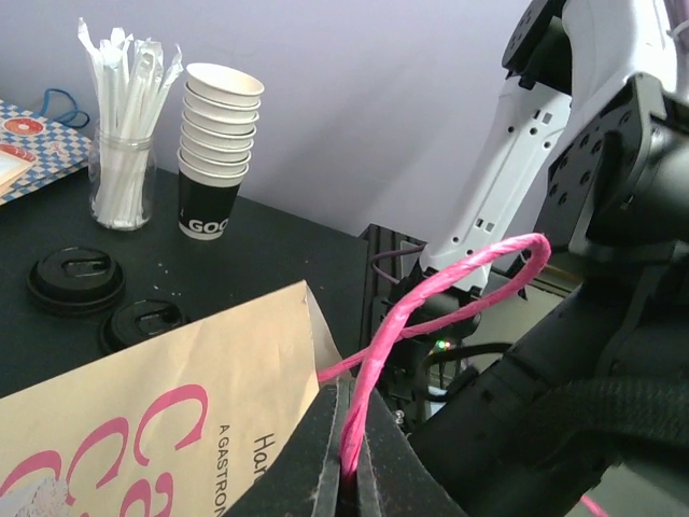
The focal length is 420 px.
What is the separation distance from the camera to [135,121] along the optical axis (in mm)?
463

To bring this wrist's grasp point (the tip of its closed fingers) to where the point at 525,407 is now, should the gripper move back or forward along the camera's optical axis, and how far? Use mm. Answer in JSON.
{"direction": "forward", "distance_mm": 56}

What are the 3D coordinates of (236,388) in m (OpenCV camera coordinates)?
(-0.045, 0.052, 0.173)

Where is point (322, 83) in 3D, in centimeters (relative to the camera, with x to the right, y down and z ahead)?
(-3.7, -27.3, 64.8)

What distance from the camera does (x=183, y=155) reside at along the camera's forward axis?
512 mm

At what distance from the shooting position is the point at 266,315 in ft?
0.59

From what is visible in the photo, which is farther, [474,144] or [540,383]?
[474,144]

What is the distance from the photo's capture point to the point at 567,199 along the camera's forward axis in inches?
6.76

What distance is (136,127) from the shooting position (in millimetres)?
469

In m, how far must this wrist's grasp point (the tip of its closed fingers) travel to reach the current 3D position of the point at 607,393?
0.08

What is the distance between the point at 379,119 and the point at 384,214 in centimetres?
17.2

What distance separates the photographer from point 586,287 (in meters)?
0.17

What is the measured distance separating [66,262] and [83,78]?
40.2cm

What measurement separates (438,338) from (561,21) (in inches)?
11.93

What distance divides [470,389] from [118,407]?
160 millimetres

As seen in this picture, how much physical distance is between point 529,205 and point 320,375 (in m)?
0.68

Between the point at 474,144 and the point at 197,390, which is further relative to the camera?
the point at 474,144

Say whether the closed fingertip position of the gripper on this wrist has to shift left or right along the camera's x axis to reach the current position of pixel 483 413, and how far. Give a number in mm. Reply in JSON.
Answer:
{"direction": "right", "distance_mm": 51}

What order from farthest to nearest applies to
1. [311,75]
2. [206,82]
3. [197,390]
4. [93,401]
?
[311,75]
[206,82]
[93,401]
[197,390]

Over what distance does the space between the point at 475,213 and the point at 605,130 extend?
228 mm

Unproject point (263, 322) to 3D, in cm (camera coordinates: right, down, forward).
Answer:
(-3.5, 2.6, 18.0)

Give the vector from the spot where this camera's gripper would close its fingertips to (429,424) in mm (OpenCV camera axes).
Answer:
(33, 34, 78)

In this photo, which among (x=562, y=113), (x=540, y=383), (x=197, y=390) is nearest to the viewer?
(x=540, y=383)

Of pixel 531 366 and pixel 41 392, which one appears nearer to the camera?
pixel 531 366

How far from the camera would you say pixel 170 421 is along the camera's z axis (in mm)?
180

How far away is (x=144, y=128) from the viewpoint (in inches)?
18.74

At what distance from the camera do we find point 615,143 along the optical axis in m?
0.16
